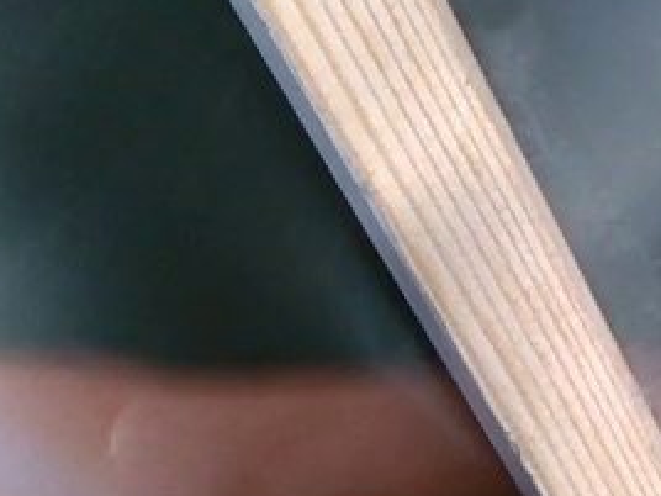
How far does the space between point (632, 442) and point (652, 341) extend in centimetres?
1.5

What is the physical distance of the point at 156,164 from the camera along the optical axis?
12.8cm

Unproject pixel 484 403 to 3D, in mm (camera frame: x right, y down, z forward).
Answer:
(19, 20, 133)

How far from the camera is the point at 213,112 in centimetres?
12.8

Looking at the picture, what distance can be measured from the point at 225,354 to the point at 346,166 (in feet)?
0.095

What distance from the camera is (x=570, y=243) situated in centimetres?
13.5

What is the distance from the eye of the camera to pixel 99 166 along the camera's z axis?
127mm

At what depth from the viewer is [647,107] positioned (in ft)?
0.442

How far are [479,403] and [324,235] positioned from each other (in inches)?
1.13

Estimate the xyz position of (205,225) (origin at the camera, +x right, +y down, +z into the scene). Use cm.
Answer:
(-1.4, -0.2, 13.0)

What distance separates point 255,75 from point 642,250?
55 mm

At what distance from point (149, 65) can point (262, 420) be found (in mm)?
44

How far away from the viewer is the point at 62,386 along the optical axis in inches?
5.19

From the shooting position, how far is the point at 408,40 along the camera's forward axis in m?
0.121

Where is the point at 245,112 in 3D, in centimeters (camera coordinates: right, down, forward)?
(-0.9, -1.5, 12.8)

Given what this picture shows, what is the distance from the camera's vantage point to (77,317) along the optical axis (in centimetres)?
13.0

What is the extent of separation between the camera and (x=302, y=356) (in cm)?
13.6

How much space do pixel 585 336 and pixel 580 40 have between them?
1.46 inches
